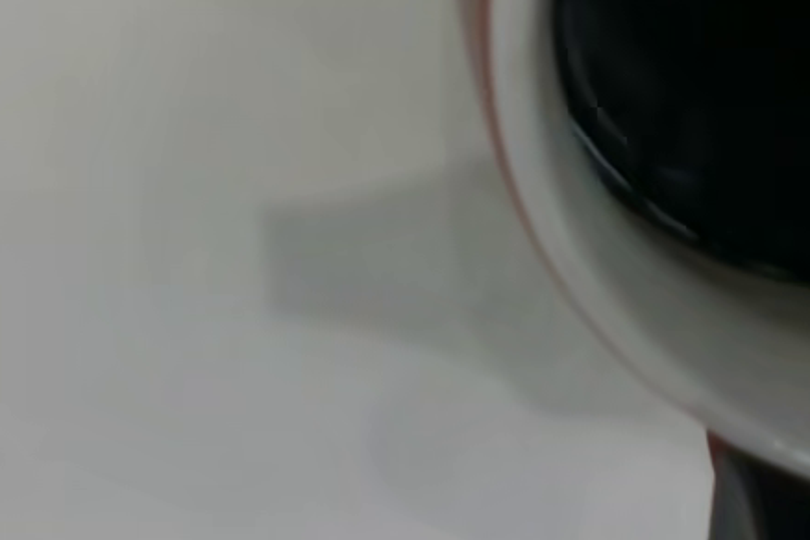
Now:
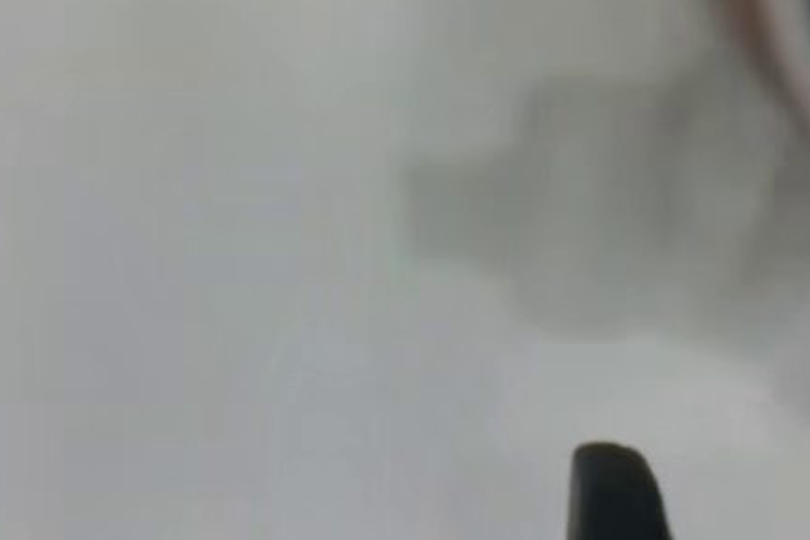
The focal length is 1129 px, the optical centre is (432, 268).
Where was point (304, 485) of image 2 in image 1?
[115, 502]
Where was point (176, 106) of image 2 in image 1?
out of view
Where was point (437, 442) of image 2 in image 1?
[272, 432]
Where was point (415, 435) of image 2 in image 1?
[243, 426]
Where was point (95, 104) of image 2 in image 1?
out of view
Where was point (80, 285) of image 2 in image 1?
out of view
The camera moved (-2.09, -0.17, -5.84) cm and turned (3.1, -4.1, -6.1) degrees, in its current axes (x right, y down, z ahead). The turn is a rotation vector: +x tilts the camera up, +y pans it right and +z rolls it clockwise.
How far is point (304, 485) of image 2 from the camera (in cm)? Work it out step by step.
Match in image 1: (115, 502)
Lens distortion: small
Without the rotation = (115, 502) rotated by (-3.1, 4.1, 6.1) degrees = (171, 531)
Disparity in x = 171 - 304 = -133 px
Pixels from centre = 171 - 432 = -261 px
Depth = (focal length * move right - pixels from centre * move ahead) / disparity = (1129 * (-2.09) - (-261) * (-5.84)) / (-133) = (-2359.61 - 1524.24) / (-133) = -3883.85 / (-133) = 29.2 cm
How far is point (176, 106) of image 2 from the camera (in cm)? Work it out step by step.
Match in image 1: out of view, so can't triangulate
Depth by eye ~ 25.9 cm
